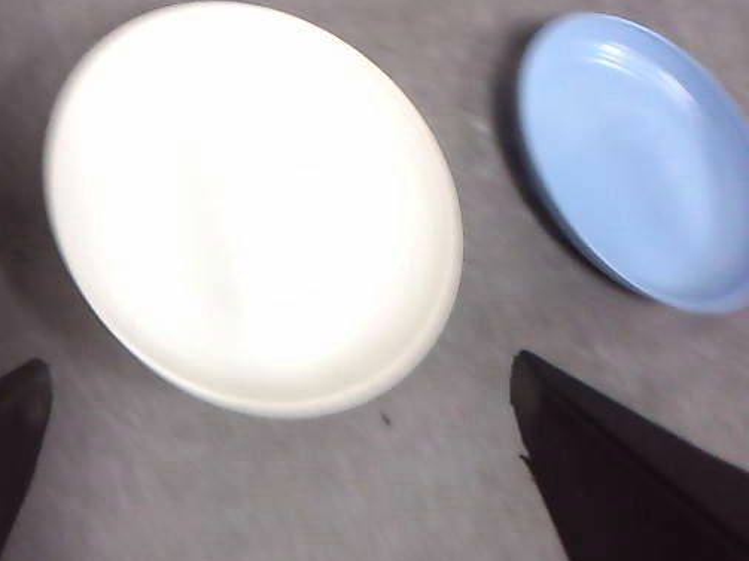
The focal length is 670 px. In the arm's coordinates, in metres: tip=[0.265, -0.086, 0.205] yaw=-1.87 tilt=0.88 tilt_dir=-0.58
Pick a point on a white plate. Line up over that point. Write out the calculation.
White plate: pixel (253, 203)
Going straight down, the gripper lands at: (145, 478)
Gap right in the image ≈ 0.041 m
Gap up in the image ≈ 0.131 m
Image right, in the arm's axes = (cos(yaw), sin(yaw)) = (cos(-1.87), sin(-1.87)) = (-0.295, -0.956)
Image up, in the arm's axes = (-sin(yaw), cos(yaw)) = (0.956, -0.295)
Move = gap right · image right + gap up · image up = 0.041 · (-0.295, -0.956) + 0.131 · (0.956, -0.295) = (0.113, -0.078) m
New position = tip + move = (0.265, -0.086) + (0.113, -0.078) = (0.378, -0.164) m
Distance to move = √(0.113² + (-0.078)²) = 0.137 m
Lined up already (within 0.02 m)? 0.137 ≥ 0.02, so no
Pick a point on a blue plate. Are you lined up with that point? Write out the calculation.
Blue plate: pixel (639, 158)
Going straight down, the gripper lands at: (145, 478)
Gap right in the image ≈ 0.308 m
Gap up in the image ≈ 0.207 m
Image right, in the arm's axes = (cos(yaw), sin(yaw)) = (cos(-1.87), sin(-1.87)) = (-0.295, -0.956)
Image up, in the arm's axes = (-sin(yaw), cos(yaw)) = (0.956, -0.295)
Move = gap right · image right + gap up · image up = 0.308 · (-0.295, -0.956) + 0.207 · (0.956, -0.295) = (0.107, -0.356) m
New position = tip + move = (0.265, -0.086) + (0.107, -0.356) = (0.372, -0.442) m
Distance to move = √(0.107² + (-0.356)²) = 0.372 m
Lined up (within 0.02 m)? 0.372 ≥ 0.02, so no
